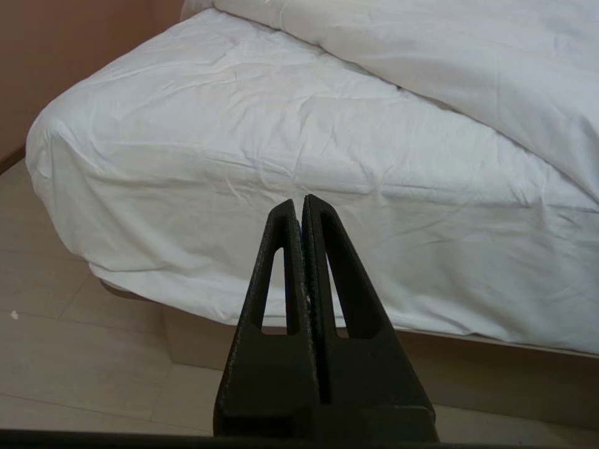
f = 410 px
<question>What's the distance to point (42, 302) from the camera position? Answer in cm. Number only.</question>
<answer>94.0</answer>
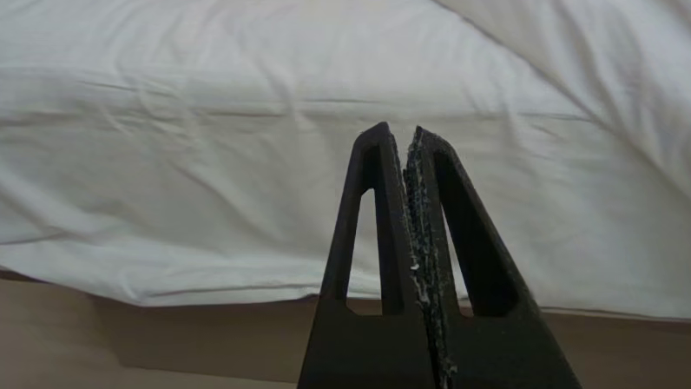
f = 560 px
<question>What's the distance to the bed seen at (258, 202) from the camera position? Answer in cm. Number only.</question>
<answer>56.2</answer>
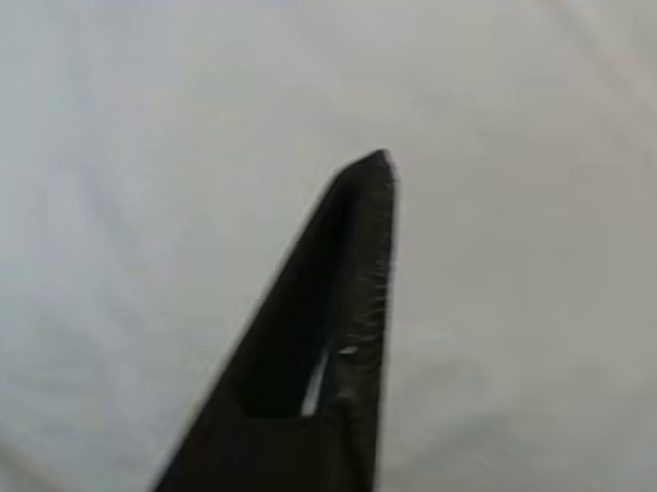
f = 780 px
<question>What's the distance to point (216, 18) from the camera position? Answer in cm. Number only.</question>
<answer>32.9</answer>
